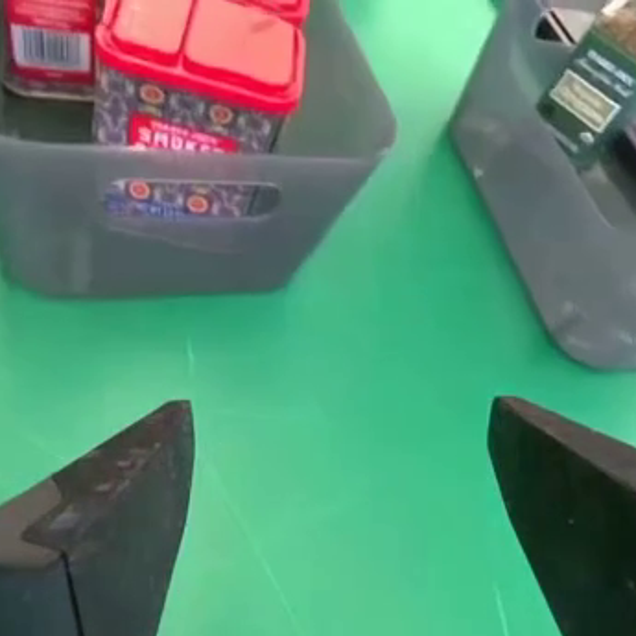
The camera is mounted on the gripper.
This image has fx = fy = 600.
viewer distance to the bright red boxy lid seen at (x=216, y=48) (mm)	202
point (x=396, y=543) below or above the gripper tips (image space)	below
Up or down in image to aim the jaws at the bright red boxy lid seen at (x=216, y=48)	up
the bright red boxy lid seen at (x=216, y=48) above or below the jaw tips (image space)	above
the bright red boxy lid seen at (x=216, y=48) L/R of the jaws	left
